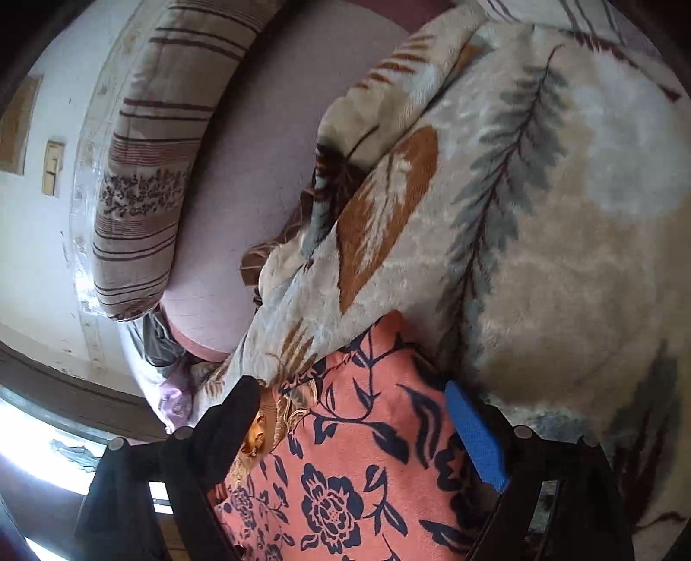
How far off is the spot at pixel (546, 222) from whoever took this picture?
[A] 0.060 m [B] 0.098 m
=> B
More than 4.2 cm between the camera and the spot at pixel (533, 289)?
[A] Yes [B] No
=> A
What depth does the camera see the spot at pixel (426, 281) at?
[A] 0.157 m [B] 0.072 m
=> A
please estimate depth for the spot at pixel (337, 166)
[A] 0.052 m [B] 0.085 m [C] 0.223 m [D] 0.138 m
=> C
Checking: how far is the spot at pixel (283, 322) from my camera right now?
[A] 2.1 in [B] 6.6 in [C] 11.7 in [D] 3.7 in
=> C
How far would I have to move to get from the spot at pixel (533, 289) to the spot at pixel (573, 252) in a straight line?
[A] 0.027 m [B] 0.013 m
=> A
